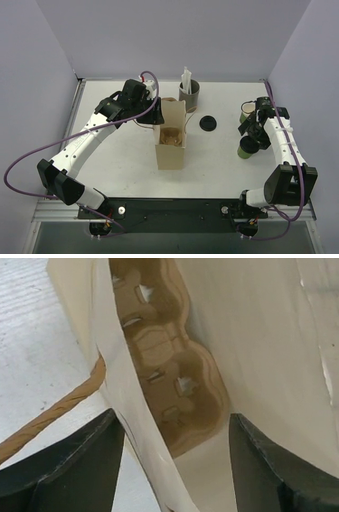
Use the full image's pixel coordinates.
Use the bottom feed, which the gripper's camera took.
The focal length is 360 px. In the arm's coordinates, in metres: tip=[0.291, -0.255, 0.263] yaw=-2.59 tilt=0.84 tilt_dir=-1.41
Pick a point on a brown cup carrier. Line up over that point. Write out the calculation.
Brown cup carrier: pixel (162, 365)
Going straight down, the gripper lands at: (94, 366)
Offset right in the picture ≈ 0.060 m
Offset up in the picture ≈ 0.003 m
Picture right, in the arm's axes = (cos(yaw), sin(yaw)) = (cos(-2.59), sin(-2.59)) = (-0.852, -0.524)
Picture up, in the arm's axes = (-sin(yaw), cos(yaw)) = (0.524, -0.852)
Move = offset right × picture right + offset up × picture up = 0.060 × (-0.852, -0.524) + 0.003 × (0.524, -0.852) = (-0.050, -0.034) m
New position = tip + move = (0.291, -0.255) + (-0.050, -0.034) = (0.241, -0.289) m
Distance to move = √((-0.050)² + (-0.034)²) = 0.060 m
Already lined up (within 0.02 m)? 0.060 ≥ 0.02, so no
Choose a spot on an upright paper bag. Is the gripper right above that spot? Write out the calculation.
Upright paper bag: pixel (297, 337)
Going straight down, the gripper lands at: (94, 366)
Offset right in the picture ≈ 0.100 m
Offset up in the picture ≈ 0.033 m
Picture right, in the arm's axes = (cos(yaw), sin(yaw)) = (cos(-2.59), sin(-2.59)) = (-0.852, -0.524)
Picture up, in the arm's axes = (-sin(yaw), cos(yaw)) = (0.524, -0.852)
Move = offset right × picture right + offset up × picture up = 0.100 × (-0.852, -0.524) + 0.033 × (0.524, -0.852) = (-0.068, -0.081) m
New position = tip + move = (0.291, -0.255) + (-0.068, -0.081) = (0.223, -0.336) m
Distance to move = √((-0.068)² + (-0.081)²) = 0.106 m
Lined up (within 0.02 m)? 0.106 ≥ 0.02, so no
